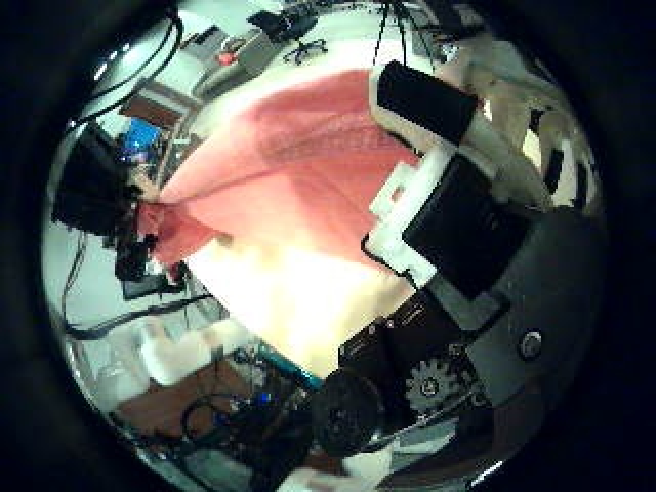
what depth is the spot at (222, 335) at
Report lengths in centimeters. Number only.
32.0
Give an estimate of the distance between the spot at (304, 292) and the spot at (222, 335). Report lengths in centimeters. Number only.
26.9
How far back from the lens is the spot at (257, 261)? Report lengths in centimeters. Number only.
34.9
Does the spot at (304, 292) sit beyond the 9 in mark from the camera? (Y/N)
Y.
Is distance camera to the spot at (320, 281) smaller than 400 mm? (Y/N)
Y.
